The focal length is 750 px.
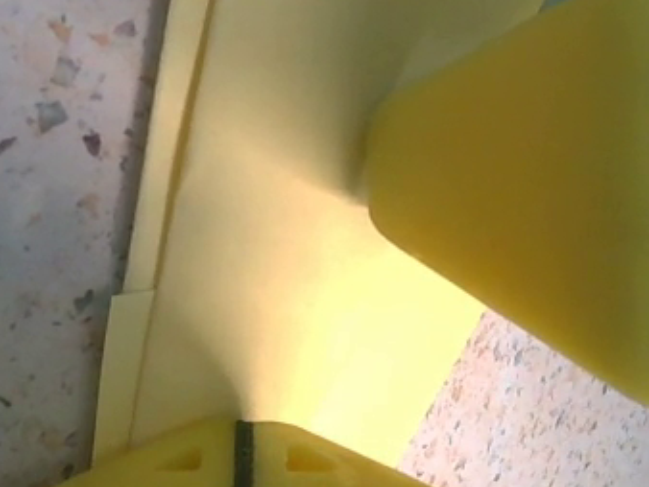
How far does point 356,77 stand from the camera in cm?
9.5

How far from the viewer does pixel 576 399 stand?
200 mm

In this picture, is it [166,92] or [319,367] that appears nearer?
[166,92]

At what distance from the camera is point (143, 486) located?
0.242ft

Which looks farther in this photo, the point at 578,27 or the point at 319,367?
the point at 319,367

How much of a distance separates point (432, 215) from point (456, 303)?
0.176 feet

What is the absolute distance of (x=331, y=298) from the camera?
0.342ft

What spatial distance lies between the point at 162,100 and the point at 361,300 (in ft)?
0.152

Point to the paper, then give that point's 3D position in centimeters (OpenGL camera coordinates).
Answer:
[273, 171], at (-0.6, 0.9, -8.9)

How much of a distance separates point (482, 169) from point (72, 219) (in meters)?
0.040

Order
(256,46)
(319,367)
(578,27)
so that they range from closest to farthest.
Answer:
(578,27) < (256,46) < (319,367)

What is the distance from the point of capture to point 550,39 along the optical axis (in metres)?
0.064

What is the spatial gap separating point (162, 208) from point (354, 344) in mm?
43

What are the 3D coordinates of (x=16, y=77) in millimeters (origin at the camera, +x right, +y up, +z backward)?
(-28, 15, -65)

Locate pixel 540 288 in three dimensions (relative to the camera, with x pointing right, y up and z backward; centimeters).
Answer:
(1.8, -0.4, -6.8)

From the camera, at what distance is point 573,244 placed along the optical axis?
0.210 feet

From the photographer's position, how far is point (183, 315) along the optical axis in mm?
86

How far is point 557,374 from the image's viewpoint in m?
0.186
